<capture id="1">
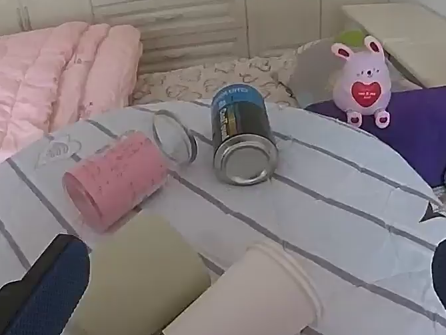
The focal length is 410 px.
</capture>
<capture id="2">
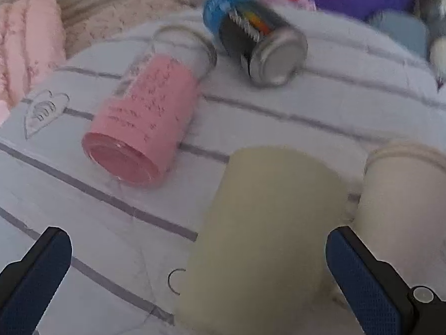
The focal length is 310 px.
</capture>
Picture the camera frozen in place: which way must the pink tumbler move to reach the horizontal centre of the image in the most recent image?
right
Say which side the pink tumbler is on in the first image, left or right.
left
